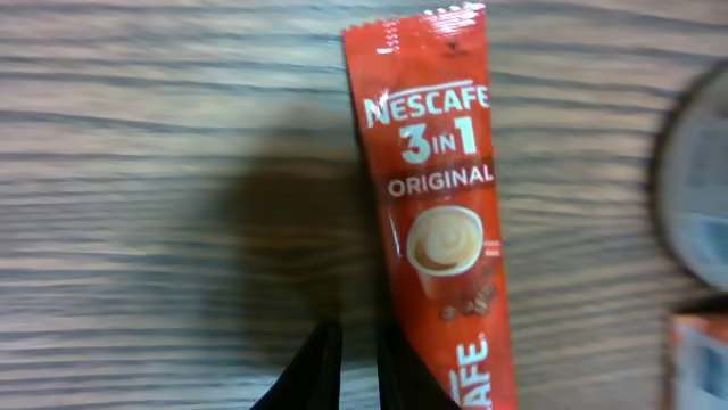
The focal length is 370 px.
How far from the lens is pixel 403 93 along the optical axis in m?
0.085

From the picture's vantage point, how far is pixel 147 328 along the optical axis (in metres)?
0.095

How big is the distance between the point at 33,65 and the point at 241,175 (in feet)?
0.174

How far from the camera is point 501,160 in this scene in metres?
0.096

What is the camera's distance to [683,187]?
0.304ft

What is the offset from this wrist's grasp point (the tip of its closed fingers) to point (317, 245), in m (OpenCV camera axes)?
(-0.011, -0.024, 0.001)

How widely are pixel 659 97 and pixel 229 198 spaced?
116 millimetres

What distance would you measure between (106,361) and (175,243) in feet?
0.121

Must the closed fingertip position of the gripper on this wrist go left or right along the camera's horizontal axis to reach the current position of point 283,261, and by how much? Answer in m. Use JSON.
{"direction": "left", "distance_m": 0.020}

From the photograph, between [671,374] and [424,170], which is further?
[671,374]

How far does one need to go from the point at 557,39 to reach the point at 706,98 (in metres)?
0.041

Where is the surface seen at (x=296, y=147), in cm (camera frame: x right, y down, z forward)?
(-1.6, -1.4, 9.2)

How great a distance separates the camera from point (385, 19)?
0.089 m

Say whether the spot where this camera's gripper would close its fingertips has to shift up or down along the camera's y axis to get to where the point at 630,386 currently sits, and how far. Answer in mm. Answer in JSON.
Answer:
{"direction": "down", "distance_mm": 19}

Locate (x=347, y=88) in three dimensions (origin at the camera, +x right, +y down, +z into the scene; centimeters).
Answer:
(-0.3, -2.8, 9.1)

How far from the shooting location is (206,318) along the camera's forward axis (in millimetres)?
95

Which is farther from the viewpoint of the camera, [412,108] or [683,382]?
[683,382]

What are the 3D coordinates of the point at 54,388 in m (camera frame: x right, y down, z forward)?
(-0.079, 0.048, 0.095)

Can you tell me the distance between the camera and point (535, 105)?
3.74 inches

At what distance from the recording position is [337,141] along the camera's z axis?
0.303 ft

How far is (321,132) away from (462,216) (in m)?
0.040

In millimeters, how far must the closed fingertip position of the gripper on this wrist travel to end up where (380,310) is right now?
9

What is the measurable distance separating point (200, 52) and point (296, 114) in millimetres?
26

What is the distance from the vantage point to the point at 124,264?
0.092 meters
